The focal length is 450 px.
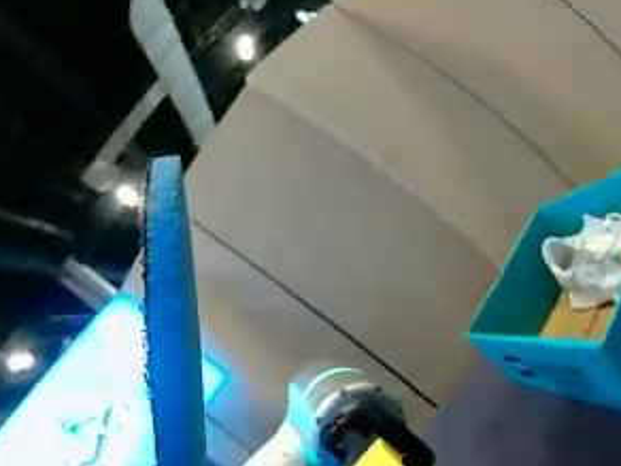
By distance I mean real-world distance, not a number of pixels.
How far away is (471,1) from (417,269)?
1.42 meters

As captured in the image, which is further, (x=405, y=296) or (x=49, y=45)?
(x=49, y=45)

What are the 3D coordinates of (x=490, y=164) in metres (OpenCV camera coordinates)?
(0.883, -0.358, 2.052)

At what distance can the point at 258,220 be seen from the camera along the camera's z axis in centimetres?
197.6

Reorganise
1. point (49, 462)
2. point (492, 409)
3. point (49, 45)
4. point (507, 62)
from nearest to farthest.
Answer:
point (492, 409)
point (49, 462)
point (507, 62)
point (49, 45)

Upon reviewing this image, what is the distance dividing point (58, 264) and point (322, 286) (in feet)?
15.82

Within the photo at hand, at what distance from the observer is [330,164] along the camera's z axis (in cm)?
193.1

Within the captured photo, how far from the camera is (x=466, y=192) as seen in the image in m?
1.96

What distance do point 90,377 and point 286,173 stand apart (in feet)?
4.06

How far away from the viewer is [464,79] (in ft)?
7.11

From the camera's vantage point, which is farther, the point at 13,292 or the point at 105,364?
the point at 13,292

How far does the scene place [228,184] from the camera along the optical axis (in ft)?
6.50

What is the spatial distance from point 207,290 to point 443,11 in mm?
1871

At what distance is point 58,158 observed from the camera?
4.76m

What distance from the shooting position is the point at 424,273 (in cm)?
191.4

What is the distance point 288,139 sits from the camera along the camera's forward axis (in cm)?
194.2

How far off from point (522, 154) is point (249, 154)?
1.38 meters

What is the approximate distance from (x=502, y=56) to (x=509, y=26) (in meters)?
0.17

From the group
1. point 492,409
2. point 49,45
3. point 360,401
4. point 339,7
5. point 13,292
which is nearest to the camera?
point 360,401

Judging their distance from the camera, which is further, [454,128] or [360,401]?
[454,128]

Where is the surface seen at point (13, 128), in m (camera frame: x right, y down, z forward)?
(-3.014, -1.278, 3.933)

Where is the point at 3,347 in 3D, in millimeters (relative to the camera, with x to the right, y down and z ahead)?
(-4055, 1415, 4785)

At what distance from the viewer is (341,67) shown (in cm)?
205.8
